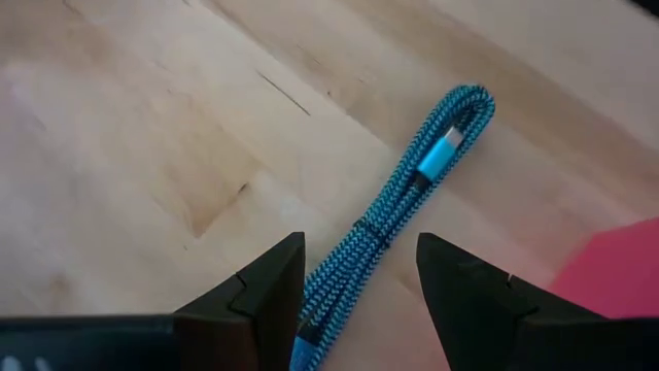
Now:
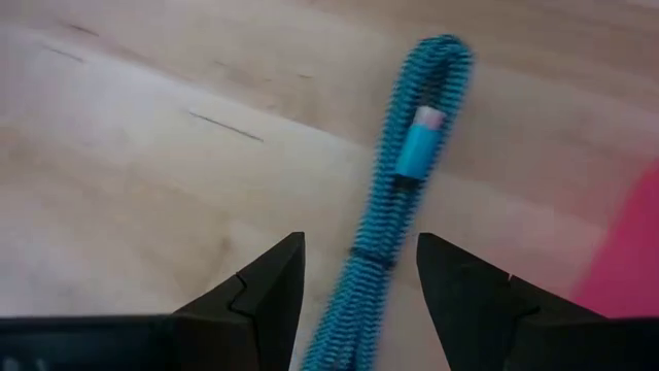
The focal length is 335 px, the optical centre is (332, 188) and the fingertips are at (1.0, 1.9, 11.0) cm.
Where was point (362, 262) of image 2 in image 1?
[364, 233]
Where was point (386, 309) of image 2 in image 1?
[369, 283]
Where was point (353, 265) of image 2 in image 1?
[355, 234]
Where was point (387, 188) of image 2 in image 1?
[405, 179]
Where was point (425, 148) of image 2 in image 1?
[443, 160]
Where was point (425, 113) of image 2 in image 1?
[453, 133]
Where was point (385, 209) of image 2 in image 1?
[398, 196]
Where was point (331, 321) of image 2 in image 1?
[320, 277]
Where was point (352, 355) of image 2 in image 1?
[326, 314]
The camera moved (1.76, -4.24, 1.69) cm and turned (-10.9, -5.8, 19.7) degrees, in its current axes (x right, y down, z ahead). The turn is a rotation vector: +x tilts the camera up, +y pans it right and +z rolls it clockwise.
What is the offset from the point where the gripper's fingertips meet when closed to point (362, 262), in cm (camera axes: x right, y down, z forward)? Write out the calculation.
Match in image 1: (364, 233)
Lens distortion: small
Without the rotation = (364, 233) rotated by (10.9, 5.8, -19.7) degrees = (401, 151)
Disparity in y = 151 - 262 = -111 px
Pixels from centre = 151 - 188 = -37 px
Depth = (focal length * move down - pixels from centre * move ahead) / disparity = (335 * (-4.24) - (-37) * 1.69) / (-111) = (-1420.4 - (-62.53)) / (-111) = -1357.87 / (-111) = 12.2 cm
Right of the camera = (x - centre x) * depth / focal length = (362 - 332) * 12.2 / 335 = 1.1 cm
Down from the camera = (y - centre y) * depth / focal length = (262 - 188) * 12.2 / 335 = 2.7 cm
From the fingertips = (right, down, depth) - fingertips = (1.1, 2.7, 12.2) - (1.0, 1.9, 11.0) = (0.1, 0.8, 1.2) cm
If I closed now, would that point be between the fingertips? maybe
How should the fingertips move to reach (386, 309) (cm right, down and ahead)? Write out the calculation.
Match in image 1: (369, 283)
Lens distortion: small
Without the rotation = (369, 283) rotated by (10.9, 5.8, -19.7) degrees = (421, 196)
Disparity in y = 196 - 309 = -113 px
Pixels from centre = 196 - 188 = 8 px
Depth = (focal length * move down - pixels from centre * move ahead) / disparity = (335 * (-4.24) - 8 * 1.69) / (-113) = (-1420.4 - 13.52) / (-113) = -1433.92 / (-113) = 12.7 cm
Right of the camera = (x - centre x) * depth / focal length = (386 - 332) * 12.7 / 335 = 2.0 cm
Down from the camera = (y - centre y) * depth / focal length = (309 - 188) * 12.7 / 335 = 4.6 cm
From the fingertips = (right, down, depth) - fingertips = (2.0, 4.6, 12.7) - (1.0, 1.9, 11.0) = (1.0, 2.7, 1.7) cm
If I closed now, would that point be between the fingertips? no
